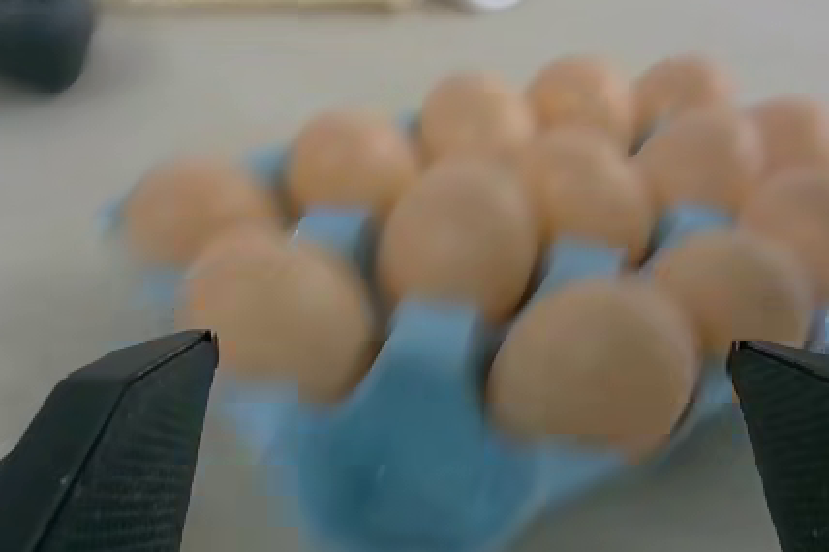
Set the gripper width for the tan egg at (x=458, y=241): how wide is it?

1.5 inches

